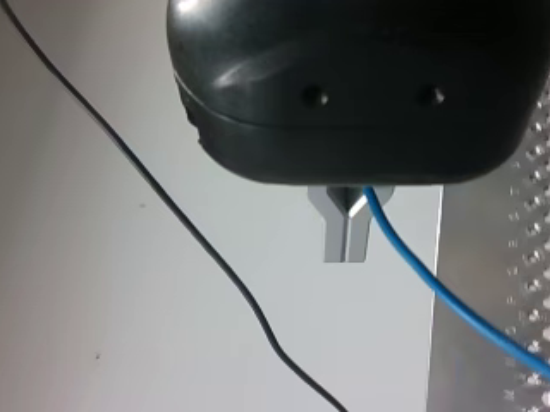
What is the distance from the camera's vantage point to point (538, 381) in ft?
1.010

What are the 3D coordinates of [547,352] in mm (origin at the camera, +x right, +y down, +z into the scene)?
(169, 91, 313)

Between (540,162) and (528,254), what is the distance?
0.070 metres

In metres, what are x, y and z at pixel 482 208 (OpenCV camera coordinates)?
(0.148, 0.002, 0.367)

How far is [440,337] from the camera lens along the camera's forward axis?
1.123ft

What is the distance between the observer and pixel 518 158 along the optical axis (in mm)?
371

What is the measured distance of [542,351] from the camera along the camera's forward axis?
0.314 m

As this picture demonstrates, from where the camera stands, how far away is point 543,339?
0.316m

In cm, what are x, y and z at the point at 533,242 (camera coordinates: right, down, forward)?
(17.4, 2.5, 34.3)

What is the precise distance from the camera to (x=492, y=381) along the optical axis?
319 millimetres

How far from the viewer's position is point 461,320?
34.2 centimetres

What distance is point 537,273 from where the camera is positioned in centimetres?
33.4

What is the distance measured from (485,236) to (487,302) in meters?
0.048

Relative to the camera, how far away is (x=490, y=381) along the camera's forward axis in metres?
0.319
